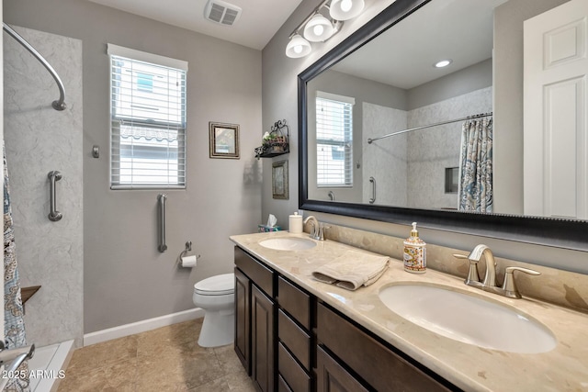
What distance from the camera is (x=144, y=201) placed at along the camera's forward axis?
7.12ft

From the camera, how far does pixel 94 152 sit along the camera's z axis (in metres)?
1.97

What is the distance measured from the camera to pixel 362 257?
3.79 feet

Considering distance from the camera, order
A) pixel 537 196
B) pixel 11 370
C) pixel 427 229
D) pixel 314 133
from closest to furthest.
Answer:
pixel 11 370 < pixel 537 196 < pixel 427 229 < pixel 314 133

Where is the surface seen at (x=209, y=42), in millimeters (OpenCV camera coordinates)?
(-815, -1471, 2406)

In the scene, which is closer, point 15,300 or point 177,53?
point 15,300

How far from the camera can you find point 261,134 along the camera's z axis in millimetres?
2682

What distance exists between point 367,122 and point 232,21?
1.62 m

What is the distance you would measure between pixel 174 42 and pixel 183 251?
189 centimetres

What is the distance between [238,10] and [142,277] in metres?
2.38

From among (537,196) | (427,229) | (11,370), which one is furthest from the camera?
(427,229)

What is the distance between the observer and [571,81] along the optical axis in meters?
0.74

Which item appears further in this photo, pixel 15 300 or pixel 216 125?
pixel 216 125

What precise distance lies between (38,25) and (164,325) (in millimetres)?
2543

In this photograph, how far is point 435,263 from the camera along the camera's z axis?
3.51 feet

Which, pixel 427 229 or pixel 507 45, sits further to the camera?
pixel 427 229

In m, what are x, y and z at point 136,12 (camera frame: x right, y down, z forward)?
(-1.31, -1.53, 2.09)

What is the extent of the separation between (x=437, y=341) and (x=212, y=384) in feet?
5.13

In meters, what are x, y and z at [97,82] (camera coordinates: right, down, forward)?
(-1.56, -0.90, 1.99)

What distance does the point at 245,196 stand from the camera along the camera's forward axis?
8.61 ft

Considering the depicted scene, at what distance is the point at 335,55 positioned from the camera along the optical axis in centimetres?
163

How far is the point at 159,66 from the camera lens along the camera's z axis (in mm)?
2211

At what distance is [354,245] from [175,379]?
56.6 inches
